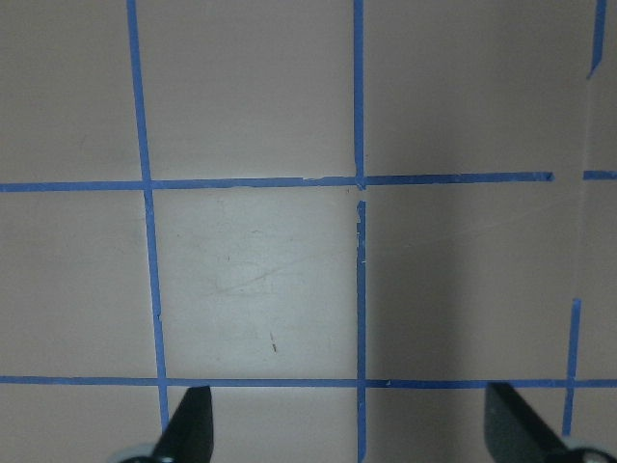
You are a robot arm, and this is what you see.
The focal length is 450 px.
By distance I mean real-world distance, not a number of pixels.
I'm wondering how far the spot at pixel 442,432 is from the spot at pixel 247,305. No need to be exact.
11 inches
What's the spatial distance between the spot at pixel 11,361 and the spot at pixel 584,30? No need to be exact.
30 inches
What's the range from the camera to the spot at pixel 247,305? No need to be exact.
21 inches
